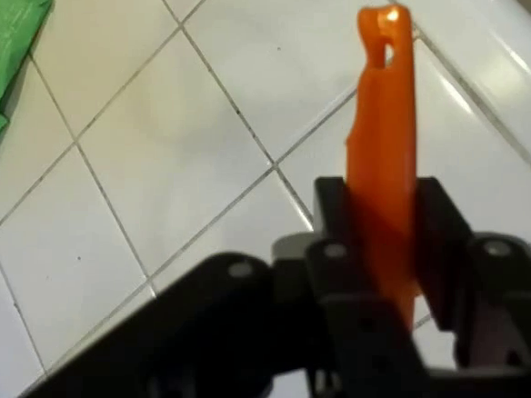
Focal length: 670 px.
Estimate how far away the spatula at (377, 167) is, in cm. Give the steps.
True span ≈ 1.6 cm
Opposite edges: (346, 168), (415, 166)
Apparent span = √((415 − 346)² + (168 − 166)²) = 69 px
Depth = focal length × true span / apparent span = 670 × 1.6 / 69 = 15.5 cm
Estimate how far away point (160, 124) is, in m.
0.419
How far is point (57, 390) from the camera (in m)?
0.091
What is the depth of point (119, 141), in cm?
43.5
